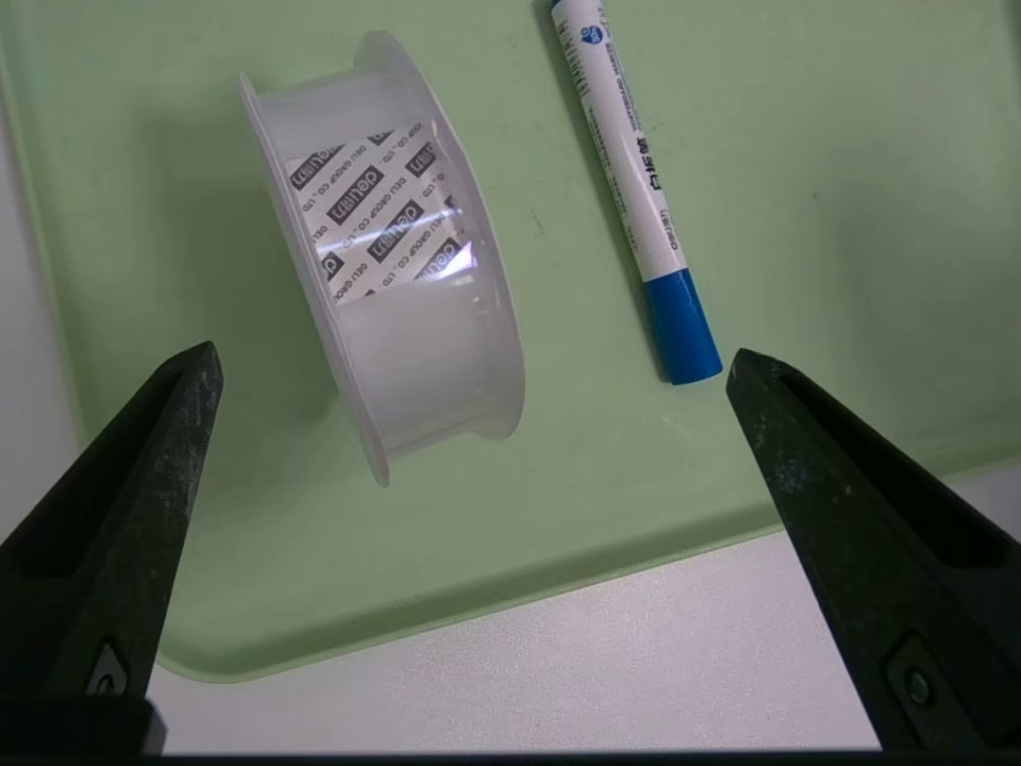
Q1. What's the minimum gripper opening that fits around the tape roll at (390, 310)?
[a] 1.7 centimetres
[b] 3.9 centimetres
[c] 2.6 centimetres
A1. [b]

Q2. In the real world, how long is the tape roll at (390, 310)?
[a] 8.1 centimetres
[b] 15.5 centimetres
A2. [a]

